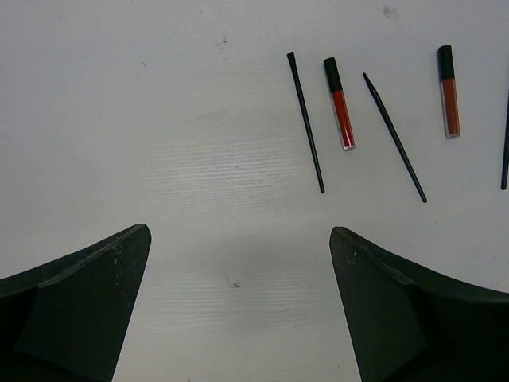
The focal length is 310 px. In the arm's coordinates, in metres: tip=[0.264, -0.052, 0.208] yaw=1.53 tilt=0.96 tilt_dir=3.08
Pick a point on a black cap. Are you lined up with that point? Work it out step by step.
Black cap: at (331, 69)
Spot straight below the gripper: (242, 225)
Gap right in the image: about 0.097 m
Gap up in the image: about 0.170 m
Image right, in the arm's axes = (cos(yaw), sin(yaw)) = (cos(1.53), sin(1.53)) = (0.041, 0.999)
Image up, in the arm's axes = (-sin(yaw), cos(yaw)) = (-0.999, 0.041)
Move = gap right * image right + gap up * image up = 0.097 * (0.041, 0.999) + 0.170 * (-0.999, 0.041) = (-0.166, 0.104) m
Target = tip + move = (0.264, -0.052) + (-0.166, 0.104) = (0.098, 0.052) m
Length of the move = sqrt((-0.166)^2 + 0.104^2) = 0.196 m
Lined up (within 0.02 m)? 0.196 >= 0.02, so no
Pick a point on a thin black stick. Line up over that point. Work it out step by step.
Thin black stick: at (377, 99)
Spot straight below the gripper: (242, 225)
Gap right in the image: about 0.150 m
Gap up in the image: about 0.141 m
Image right, in the arm's axes = (cos(yaw), sin(yaw)) = (cos(1.53), sin(1.53)) = (0.041, 0.999)
Image up, in the arm's axes = (-sin(yaw), cos(yaw)) = (-0.999, 0.041)
Move = gap right * image right + gap up * image up = 0.150 * (0.041, 0.999) + 0.141 * (-0.999, 0.041) = (-0.135, 0.156) m
Target = tip + move = (0.264, -0.052) + (-0.135, 0.156) = (0.129, 0.104) m
Length of the move = sqrt((-0.135)^2 + 0.156^2) = 0.206 m
Lined up before the move (within 0.02 m)? 0.206 >= 0.02, so no
